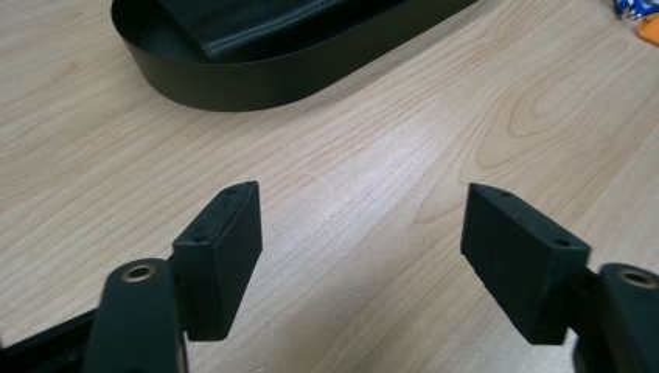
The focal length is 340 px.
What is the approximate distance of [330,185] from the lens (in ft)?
0.52

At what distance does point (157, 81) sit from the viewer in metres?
0.19

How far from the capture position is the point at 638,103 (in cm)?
18.6

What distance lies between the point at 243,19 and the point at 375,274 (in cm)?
16.4

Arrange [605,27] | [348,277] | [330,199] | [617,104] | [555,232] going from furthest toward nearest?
[605,27]
[617,104]
[330,199]
[348,277]
[555,232]

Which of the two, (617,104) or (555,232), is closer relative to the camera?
(555,232)

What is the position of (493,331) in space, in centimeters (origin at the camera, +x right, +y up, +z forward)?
(5.9, -5.2, 12.1)

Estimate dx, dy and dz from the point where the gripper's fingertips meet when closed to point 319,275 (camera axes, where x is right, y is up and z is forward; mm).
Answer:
(-14, -28, 21)

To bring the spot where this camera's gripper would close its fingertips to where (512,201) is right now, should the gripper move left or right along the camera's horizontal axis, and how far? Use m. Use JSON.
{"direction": "right", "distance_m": 0.037}

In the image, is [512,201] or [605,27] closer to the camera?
[512,201]

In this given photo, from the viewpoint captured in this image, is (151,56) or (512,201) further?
(151,56)

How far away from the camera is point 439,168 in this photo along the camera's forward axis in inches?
6.44

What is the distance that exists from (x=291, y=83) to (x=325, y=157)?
46mm

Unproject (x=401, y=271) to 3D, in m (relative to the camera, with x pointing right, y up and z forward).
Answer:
(0.029, -0.034, 0.135)

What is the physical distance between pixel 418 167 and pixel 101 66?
20.6 centimetres

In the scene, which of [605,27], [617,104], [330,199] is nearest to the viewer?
[330,199]

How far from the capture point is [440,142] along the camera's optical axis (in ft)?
0.57

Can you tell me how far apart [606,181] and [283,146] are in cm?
15.6

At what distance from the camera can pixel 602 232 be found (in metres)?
0.14

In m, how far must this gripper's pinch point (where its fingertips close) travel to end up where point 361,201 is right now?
0.04

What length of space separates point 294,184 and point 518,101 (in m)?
0.14

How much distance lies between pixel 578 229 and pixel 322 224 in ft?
0.36

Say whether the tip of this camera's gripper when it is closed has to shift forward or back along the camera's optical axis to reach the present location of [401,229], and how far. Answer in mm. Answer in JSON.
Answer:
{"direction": "forward", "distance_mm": 32}

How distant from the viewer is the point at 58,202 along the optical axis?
0.507ft

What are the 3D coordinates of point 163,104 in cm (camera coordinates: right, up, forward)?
(-9.4, 4.7, 19.1)

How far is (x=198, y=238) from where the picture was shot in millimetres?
70

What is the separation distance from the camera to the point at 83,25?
23.9cm
